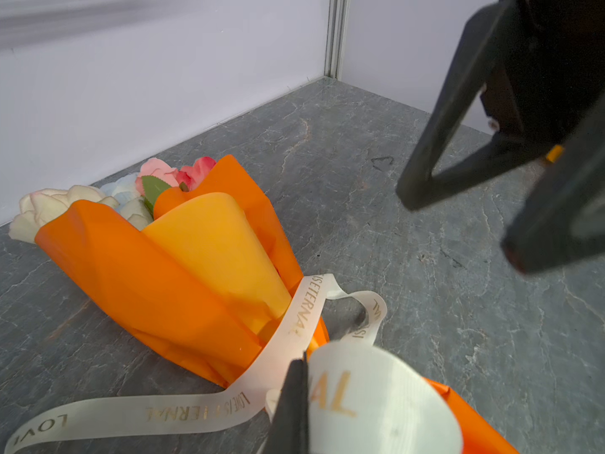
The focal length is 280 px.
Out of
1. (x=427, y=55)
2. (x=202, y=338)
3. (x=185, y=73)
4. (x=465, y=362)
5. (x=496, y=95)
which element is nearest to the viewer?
(x=496, y=95)

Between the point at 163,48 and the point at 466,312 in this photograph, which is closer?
the point at 466,312

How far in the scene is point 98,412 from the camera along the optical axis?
0.235 metres

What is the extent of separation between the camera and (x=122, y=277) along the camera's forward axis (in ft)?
0.692

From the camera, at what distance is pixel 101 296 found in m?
0.212

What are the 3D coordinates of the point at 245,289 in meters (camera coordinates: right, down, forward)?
(-0.044, 0.045, 0.222)

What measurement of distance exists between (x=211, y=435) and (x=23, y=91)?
422mm

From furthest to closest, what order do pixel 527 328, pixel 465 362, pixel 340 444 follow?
pixel 527 328, pixel 465 362, pixel 340 444

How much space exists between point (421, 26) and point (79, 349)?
76.8 cm

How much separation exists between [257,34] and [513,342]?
2.025ft

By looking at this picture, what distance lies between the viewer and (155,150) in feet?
1.575

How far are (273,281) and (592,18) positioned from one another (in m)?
0.213

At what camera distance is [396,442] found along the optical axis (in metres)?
0.059

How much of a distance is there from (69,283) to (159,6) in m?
0.379

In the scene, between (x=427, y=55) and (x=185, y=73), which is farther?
(x=427, y=55)

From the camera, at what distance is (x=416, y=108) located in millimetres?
624

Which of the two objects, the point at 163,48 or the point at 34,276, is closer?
the point at 34,276

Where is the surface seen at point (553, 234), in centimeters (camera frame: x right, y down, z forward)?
(6.2, 0.2, 7.0)

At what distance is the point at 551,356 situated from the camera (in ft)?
0.909

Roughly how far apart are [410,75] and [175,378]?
2.347 feet

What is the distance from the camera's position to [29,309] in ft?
0.944

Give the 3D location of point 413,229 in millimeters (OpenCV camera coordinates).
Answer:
(147, 3, 379)

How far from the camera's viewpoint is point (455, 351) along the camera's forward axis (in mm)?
277
